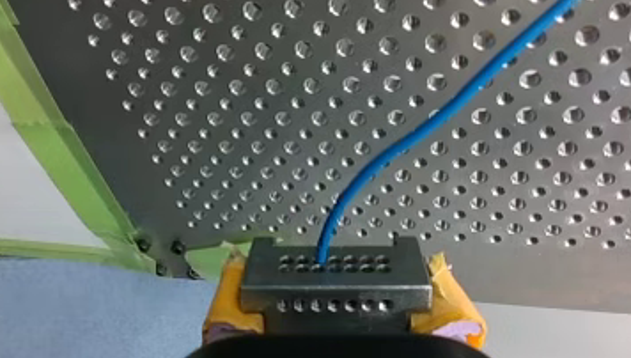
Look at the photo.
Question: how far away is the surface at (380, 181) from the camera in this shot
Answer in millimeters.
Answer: 306 mm

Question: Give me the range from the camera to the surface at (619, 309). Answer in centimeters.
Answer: 33.5 cm

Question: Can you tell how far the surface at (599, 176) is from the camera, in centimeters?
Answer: 26.9 cm

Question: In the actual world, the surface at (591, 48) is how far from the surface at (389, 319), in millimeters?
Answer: 166 mm

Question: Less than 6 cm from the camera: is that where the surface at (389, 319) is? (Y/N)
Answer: N

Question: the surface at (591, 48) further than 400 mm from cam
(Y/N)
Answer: N

